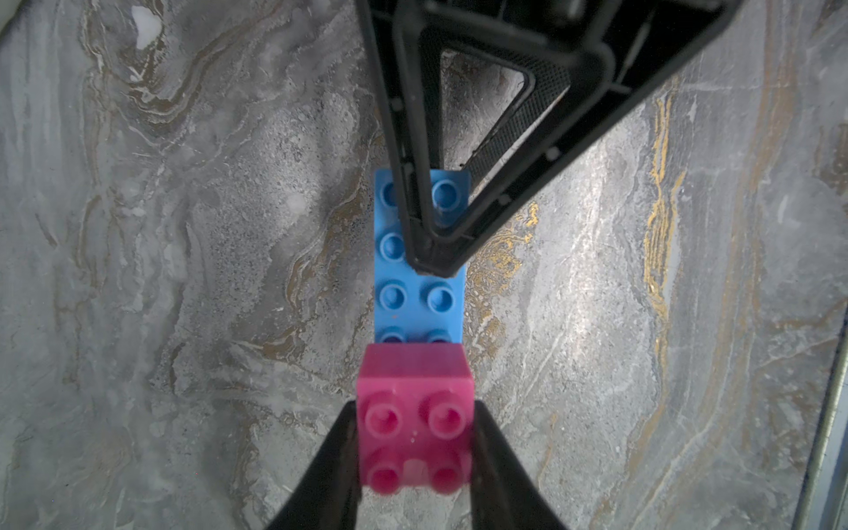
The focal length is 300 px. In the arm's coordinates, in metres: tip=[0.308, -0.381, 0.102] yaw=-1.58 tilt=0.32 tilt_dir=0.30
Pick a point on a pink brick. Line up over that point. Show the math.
Pink brick: pixel (415, 426)
Spot straight below the gripper: (418, 419)
Offset right in the picture ≈ 0.001 m
Offset up in the picture ≈ 0.008 m, after correcting for the viewing angle (in raw pixels, the point is below the landing spot)
Picture right, in the arm's axes = (cos(yaw), sin(yaw)) = (cos(-1.58), sin(-1.58)) = (-0.009, -1.000)
Picture up, in the arm's axes = (-sin(yaw), cos(yaw)) = (1.000, -0.009)
Move = offset right × picture right + offset up × picture up = 0.001 × (-0.009, -1.000) + 0.008 × (1.000, -0.009) = (0.008, -0.001) m
New position = tip + move = (0.308, -0.381) + (0.008, -0.001) = (0.316, -0.382) m
Length of the move = √(0.008² + (-0.001)²) = 0.008 m
Lined up before the move (within 0.02 m)? 0.008 < 0.02, so yes
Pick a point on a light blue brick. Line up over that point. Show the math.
Light blue brick: pixel (415, 302)
Spot straight below the gripper: (418, 419)
Offset right in the picture ≈ -0.001 m
Offset up in the picture ≈ 0.033 m
Picture right, in the arm's axes = (cos(yaw), sin(yaw)) = (cos(-1.58), sin(-1.58)) = (-0.009, -1.000)
Picture up, in the arm's axes = (-sin(yaw), cos(yaw)) = (1.000, -0.009)
Move = offset right × picture right + offset up × picture up = -0.001 × (-0.009, -1.000) + 0.033 × (1.000, -0.009) = (0.033, 0.001) m
New position = tip + move = (0.308, -0.381) + (0.033, 0.001) = (0.341, -0.380) m
Length of the move = √(0.033² + 0.001²) = 0.033 m
Lined up before the move (within 0.02 m)? 0.033 ≥ 0.02, so no
